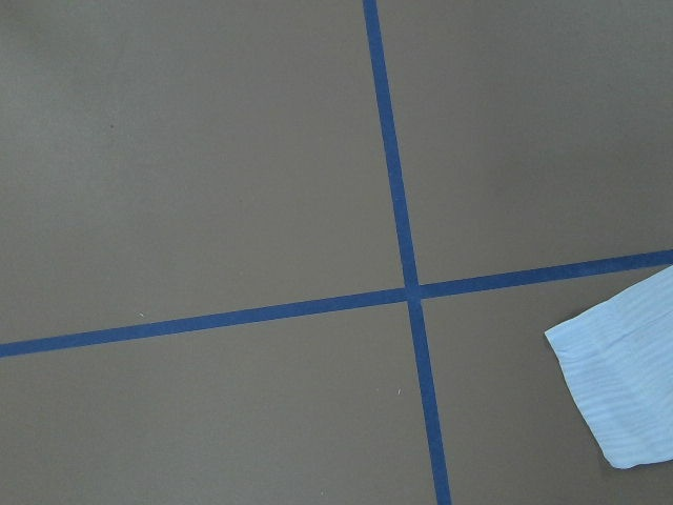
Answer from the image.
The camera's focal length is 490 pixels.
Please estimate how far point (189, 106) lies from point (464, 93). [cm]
It comes to 20.4cm.
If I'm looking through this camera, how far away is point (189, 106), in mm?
Its depth is about 371mm.
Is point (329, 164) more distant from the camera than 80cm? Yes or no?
No
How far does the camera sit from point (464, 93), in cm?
I'd estimate 35.2cm.
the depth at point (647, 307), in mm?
It's 331mm away.
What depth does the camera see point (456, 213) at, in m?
That's 0.348m.
